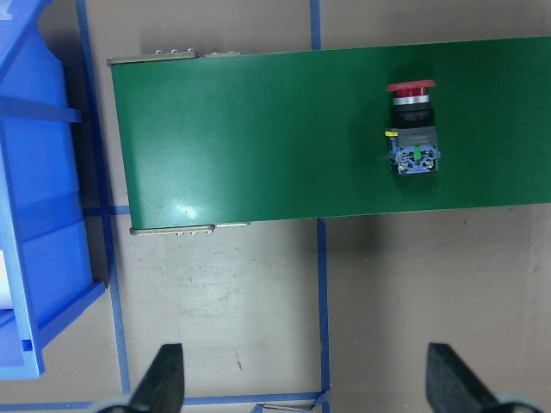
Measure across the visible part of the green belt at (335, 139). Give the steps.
True span ~ 14.8 cm
Edges: (330, 50), (340, 216)
Span in pixels = sqrt((340 - 330)**2 + (216 - 50)**2) = 166 px
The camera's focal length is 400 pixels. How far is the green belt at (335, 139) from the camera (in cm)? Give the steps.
Distance = focal length * true span / span in pixels = 400 * 14.8 / 166 = 35.7 cm
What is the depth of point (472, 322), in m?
0.466
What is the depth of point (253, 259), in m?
0.453
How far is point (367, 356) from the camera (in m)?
0.473
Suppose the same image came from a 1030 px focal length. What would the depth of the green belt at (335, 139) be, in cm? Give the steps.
Distance = focal length * true span / span in pixels = 1030 * 14.8 / 166 = 91.8 cm
